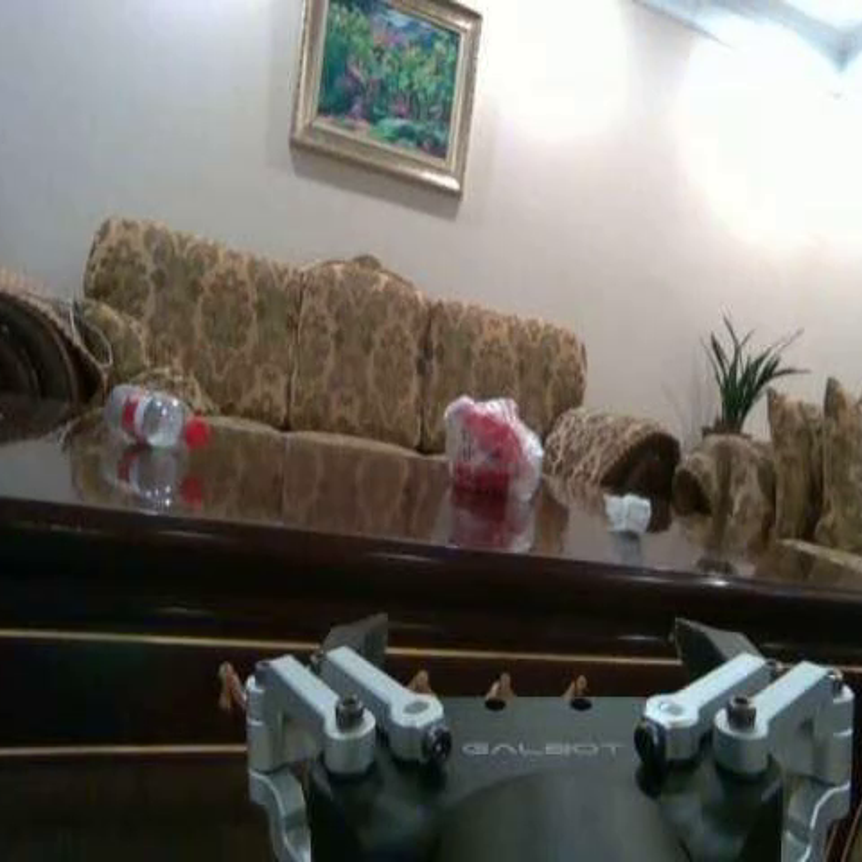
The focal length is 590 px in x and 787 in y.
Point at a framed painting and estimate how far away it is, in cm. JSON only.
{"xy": [387, 76], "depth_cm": 270.1}
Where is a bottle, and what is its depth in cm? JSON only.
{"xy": [148, 417], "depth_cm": 90.0}
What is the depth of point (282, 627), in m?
0.671
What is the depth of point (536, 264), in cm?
300.2
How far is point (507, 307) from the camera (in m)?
2.969
